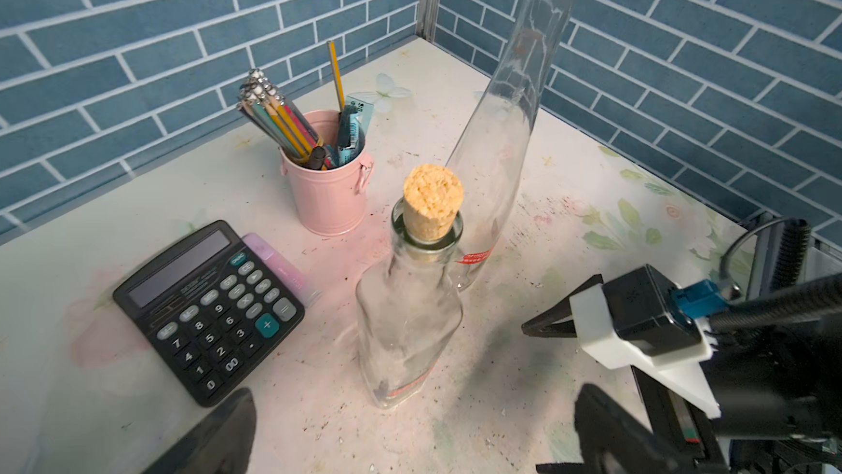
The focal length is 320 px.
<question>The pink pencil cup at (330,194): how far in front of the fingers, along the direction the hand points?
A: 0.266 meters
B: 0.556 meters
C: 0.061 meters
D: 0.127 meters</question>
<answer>A</answer>
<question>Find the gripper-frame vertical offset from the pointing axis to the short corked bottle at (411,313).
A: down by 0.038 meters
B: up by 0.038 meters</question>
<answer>A</answer>
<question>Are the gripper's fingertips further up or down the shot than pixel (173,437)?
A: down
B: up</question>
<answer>B</answer>
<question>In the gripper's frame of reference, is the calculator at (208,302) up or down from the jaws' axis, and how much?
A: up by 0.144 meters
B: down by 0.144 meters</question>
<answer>B</answer>
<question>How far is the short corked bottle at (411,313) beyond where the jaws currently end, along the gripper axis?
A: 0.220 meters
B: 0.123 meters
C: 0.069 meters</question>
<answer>C</answer>
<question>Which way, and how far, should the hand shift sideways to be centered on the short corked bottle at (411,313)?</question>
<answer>left by 0.002 meters</answer>
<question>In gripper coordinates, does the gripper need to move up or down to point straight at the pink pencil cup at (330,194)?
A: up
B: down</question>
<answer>B</answer>
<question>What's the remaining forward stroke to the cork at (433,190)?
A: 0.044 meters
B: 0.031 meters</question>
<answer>A</answer>
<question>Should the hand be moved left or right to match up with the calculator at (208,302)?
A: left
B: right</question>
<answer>A</answer>
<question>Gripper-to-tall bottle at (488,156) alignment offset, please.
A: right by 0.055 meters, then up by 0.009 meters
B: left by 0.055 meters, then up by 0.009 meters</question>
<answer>A</answer>
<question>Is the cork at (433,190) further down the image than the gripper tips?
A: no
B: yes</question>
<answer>A</answer>
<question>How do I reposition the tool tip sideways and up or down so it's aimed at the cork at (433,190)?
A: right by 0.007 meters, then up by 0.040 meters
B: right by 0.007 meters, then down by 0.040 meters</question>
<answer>A</answer>
